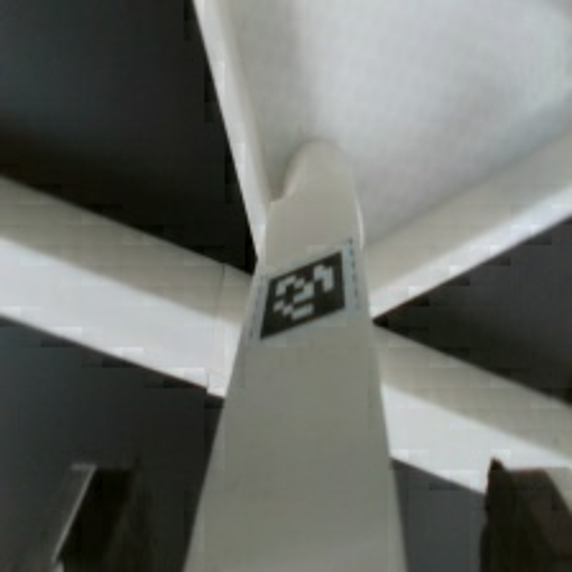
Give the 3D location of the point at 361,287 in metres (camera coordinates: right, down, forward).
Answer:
(0.016, 0.001, 0.093)

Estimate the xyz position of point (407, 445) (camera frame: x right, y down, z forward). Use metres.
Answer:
(0.055, 0.043, 0.189)

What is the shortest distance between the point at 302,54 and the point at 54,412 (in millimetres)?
168

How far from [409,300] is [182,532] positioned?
15.1cm

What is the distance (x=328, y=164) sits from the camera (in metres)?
0.166

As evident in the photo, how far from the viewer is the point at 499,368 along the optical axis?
0.695ft

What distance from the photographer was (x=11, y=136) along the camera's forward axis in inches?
7.06

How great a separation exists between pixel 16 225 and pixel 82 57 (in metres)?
0.048

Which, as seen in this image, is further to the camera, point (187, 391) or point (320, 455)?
point (187, 391)

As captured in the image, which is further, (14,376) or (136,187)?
(14,376)

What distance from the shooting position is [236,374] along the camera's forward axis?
0.084 meters

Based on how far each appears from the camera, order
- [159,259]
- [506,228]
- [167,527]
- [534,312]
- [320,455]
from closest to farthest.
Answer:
[320,455] < [506,228] < [159,259] < [534,312] < [167,527]

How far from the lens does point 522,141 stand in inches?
7.06

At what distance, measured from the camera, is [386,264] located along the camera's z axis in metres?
0.175

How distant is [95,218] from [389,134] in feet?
0.440

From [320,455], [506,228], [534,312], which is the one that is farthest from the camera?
[534,312]

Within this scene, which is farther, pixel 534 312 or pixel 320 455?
pixel 534 312

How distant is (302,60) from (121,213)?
93mm

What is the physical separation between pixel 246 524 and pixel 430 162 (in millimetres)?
148

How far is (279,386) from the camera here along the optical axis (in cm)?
7.8

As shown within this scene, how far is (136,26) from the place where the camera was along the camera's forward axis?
168 mm

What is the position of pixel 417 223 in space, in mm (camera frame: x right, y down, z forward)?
(59, -15, 185)

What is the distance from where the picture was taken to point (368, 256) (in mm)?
182
